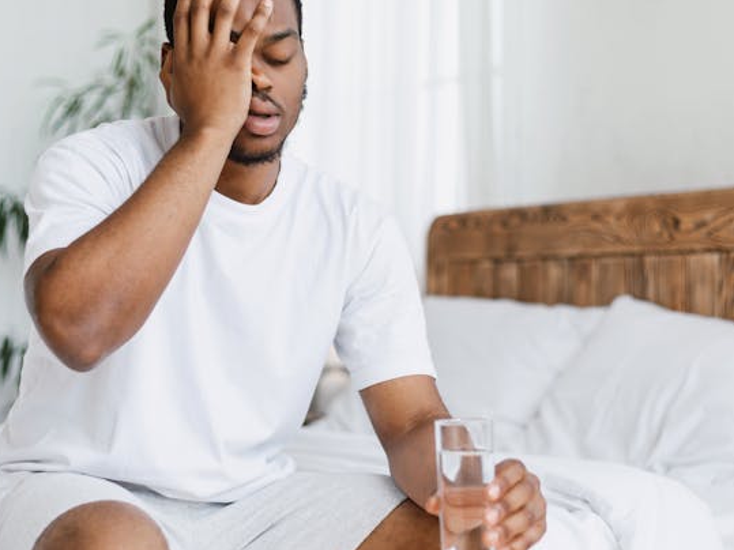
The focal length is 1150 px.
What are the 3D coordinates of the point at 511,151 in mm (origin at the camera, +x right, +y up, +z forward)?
(405, 346, 3231)

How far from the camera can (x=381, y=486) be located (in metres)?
1.36

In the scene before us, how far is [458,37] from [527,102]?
0.30m

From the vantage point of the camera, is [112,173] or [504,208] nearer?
[112,173]

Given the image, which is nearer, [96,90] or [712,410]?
[712,410]

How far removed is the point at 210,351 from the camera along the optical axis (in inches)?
53.7

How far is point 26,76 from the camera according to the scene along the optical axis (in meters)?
4.26

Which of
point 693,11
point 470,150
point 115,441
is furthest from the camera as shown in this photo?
point 470,150

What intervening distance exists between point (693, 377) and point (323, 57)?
5.92 feet

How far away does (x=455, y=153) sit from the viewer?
3400mm

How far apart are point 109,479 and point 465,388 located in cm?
150

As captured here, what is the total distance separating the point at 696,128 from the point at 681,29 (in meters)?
0.25

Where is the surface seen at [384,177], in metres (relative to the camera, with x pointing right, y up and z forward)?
(0.05, 0.30, 3.50)

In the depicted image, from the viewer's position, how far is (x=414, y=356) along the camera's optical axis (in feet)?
4.84

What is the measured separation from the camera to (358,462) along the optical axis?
1.98 metres

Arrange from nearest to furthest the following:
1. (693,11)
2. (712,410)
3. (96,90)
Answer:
(712,410) → (693,11) → (96,90)

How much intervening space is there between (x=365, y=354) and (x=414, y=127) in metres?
2.02

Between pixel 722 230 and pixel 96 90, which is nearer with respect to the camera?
pixel 722 230

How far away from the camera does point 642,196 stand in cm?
272

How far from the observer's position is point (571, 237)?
2.87 meters

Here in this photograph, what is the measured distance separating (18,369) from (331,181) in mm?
2964

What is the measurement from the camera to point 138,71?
13.3 ft

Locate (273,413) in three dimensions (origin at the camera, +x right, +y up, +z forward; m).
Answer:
(-0.11, -0.17, 1.40)
